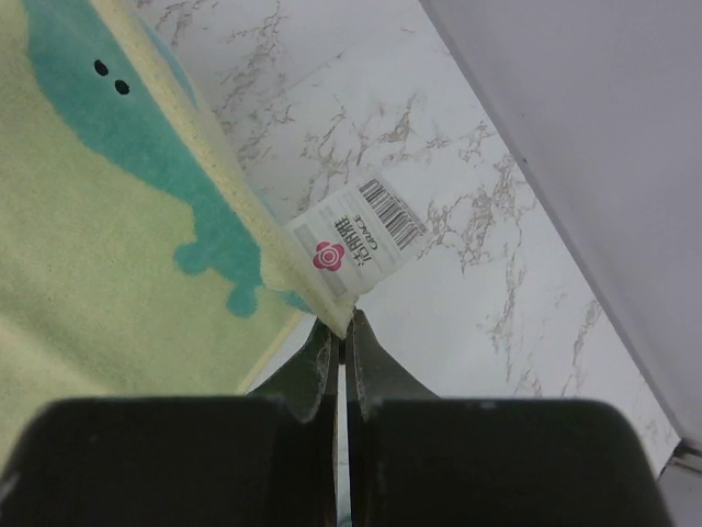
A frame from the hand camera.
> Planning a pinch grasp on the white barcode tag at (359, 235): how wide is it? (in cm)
Close to 3.5 cm.
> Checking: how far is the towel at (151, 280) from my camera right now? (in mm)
I'd say 257 mm.
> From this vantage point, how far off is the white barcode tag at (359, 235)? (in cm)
Around 13.1 cm.
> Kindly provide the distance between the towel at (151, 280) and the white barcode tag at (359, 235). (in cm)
About 17.6 cm apart.
